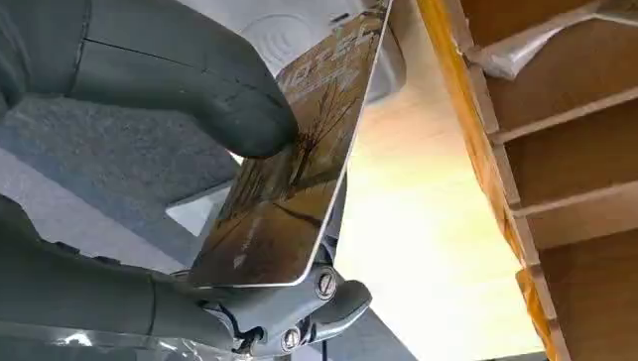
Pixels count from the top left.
Roughly how far is the spot at (615, 257) from the spot at (418, 233) in the actual scene?
[A] 0.261 m [B] 0.450 m [C] 0.152 m
[C] 0.152 m
Roughly how far is the spot at (107, 147) from the spot at (473, 40) in the actual scene?
[A] 2.468 m [B] 1.375 m [C] 4.433 m
[B] 1.375 m
Roughly how far is the spot at (619, 118) from the spot at (351, 352) in the actual scene?
[A] 12.560 m [B] 2.878 m [C] 1.378 m [D] 6.013 m
[B] 2.878 m
